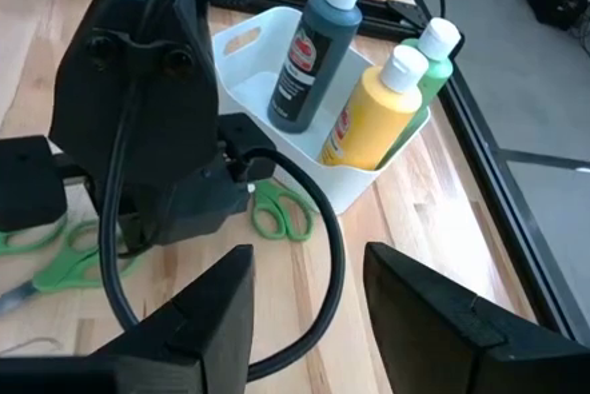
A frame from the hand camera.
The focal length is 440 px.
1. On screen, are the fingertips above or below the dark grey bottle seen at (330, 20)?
below
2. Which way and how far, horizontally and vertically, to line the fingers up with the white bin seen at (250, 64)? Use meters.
0.040 m to the left, 0.023 m up
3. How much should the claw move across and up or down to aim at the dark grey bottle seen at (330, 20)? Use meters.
0.033 m to the right, 0.065 m up
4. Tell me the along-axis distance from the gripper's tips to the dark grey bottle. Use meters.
~0.289 m
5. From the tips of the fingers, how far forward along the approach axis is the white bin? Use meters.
~0.395 m
